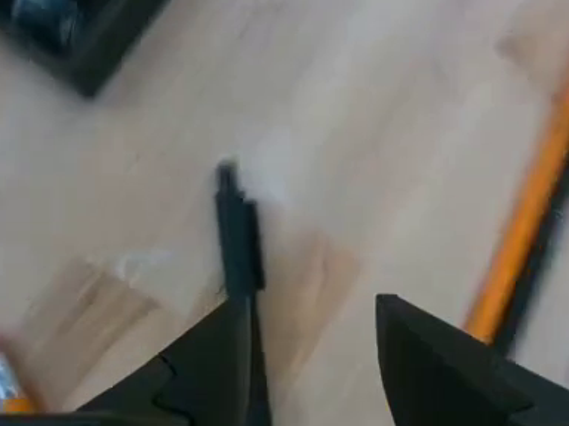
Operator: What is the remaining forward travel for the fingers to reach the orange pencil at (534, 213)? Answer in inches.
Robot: Close to 3.0 in.
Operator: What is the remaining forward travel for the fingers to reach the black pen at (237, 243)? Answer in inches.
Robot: Close to 2.0 in.
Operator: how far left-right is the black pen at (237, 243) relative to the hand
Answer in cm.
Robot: Close to 2.1 cm to the left.
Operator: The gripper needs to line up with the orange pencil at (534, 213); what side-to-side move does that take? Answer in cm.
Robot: 8.9 cm to the right, more or less.
